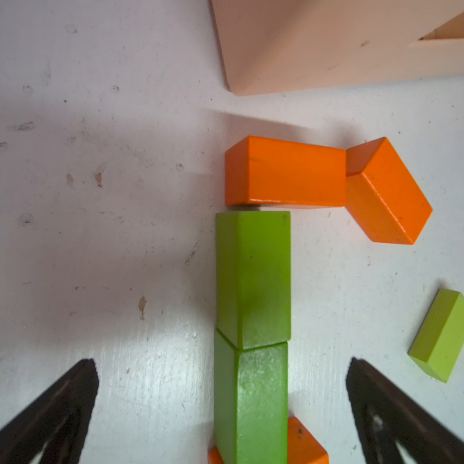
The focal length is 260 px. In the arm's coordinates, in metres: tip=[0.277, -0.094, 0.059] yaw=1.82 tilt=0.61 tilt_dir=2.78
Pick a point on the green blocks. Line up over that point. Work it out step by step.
Green blocks: pixel (252, 277)
Where the gripper would land: (185, 329)
Gap right in the picture ~ 0.023 m
Gap up in the picture ~ 0.029 m
Picture right, in the arm's axes = (cos(yaw), sin(yaw)) = (cos(1.82), sin(1.82)) = (-0.247, 0.969)
Picture up, in the arm's axes = (-sin(yaw), cos(yaw)) = (-0.969, -0.247)
Move = gap right * picture right + gap up * picture up = 0.023 * (-0.247, 0.969) + 0.029 * (-0.969, -0.247) = (-0.034, 0.015) m
Target = tip + move = (0.277, -0.094) + (-0.034, 0.015) = (0.243, -0.079) m
Distance to move = sqrt((-0.034)**2 + 0.015**2) = 0.037 m
Lined up before moving (within 0.02 m)? 0.037 >= 0.02, so no
